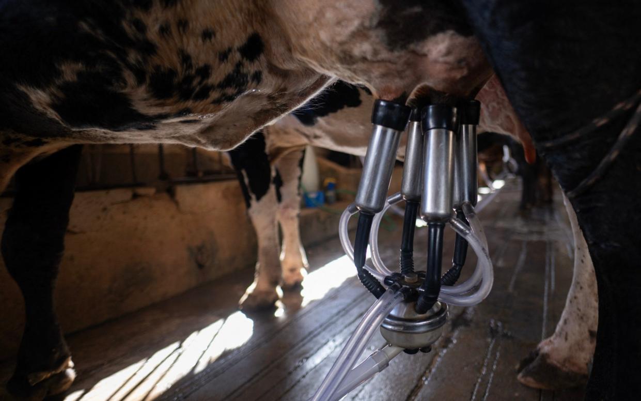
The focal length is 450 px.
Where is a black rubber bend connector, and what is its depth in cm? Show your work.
Pixel: (432, 268)
Edge pixels: (425, 312), (439, 221)
Size in the image = sqrt((439 - 425)^2 + (312 - 221)^2) = 92 px
Actual size ≈ 12.6 cm
Distance from the camera = focal length * actual size / size in the image = 450 * 12.6 / 92 = 61.6 cm
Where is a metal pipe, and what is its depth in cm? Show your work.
Pixel: (381, 154)
Edge pixels: (367, 212), (393, 102)
Size in the image = sqrt((393 - 367)^2 + (212 - 102)^2) = 113 px
Actual size ≈ 15.9 cm
Distance from the camera = focal length * actual size / size in the image = 450 * 15.9 / 113 = 63.3 cm
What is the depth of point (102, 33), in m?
0.652
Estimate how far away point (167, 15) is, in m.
0.644
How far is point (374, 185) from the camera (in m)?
0.638
